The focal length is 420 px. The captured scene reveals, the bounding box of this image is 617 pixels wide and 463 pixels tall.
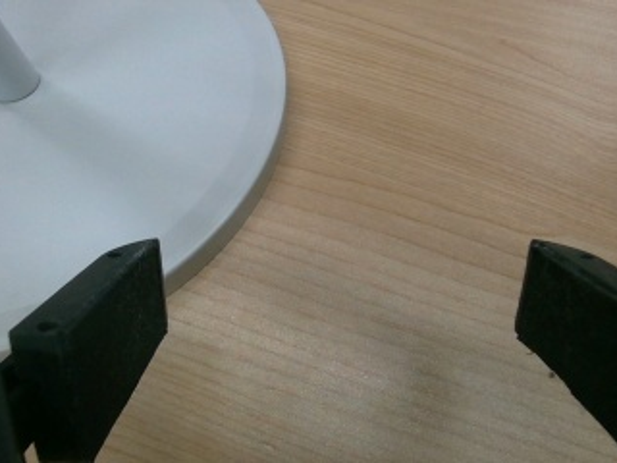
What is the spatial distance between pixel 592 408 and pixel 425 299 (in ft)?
0.20

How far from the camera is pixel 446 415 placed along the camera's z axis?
11.7cm

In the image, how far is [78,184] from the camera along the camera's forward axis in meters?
0.14

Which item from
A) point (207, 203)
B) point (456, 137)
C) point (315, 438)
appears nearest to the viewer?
point (315, 438)

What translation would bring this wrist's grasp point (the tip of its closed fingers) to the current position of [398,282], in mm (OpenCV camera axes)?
(21, 10, 22)

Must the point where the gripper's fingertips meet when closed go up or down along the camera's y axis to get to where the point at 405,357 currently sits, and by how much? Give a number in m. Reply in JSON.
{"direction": "down", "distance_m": 0.031}

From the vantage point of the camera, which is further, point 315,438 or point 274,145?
point 274,145

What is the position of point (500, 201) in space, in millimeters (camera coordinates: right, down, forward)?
(68, -11, 150)

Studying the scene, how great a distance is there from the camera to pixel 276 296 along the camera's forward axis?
0.13m

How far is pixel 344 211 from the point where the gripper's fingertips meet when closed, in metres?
0.04

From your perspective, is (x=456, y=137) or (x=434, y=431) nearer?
(x=434, y=431)

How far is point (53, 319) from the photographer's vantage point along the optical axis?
0.202ft

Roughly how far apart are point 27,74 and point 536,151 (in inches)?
7.61

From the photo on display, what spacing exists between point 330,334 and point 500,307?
0.05 m

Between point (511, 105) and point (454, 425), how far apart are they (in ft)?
0.41

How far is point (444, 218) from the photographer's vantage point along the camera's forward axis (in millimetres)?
146

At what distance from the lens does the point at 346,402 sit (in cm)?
11.8

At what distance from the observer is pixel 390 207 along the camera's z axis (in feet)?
0.48

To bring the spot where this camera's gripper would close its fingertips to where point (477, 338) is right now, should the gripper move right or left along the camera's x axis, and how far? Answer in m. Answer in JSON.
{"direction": "right", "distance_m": 0.043}

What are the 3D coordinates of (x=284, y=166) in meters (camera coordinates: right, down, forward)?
(-0.009, -0.024, 0.154)

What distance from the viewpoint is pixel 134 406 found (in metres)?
0.12

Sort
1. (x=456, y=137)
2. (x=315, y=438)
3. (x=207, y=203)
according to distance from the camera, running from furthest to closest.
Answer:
1. (x=456, y=137)
2. (x=207, y=203)
3. (x=315, y=438)

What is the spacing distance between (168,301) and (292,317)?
3.9cm

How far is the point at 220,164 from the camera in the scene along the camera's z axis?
14.3cm

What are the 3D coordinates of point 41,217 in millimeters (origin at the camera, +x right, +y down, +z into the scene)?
(-86, -5, 133)

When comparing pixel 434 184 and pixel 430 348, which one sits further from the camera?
pixel 434 184

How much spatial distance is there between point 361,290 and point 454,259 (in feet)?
0.11
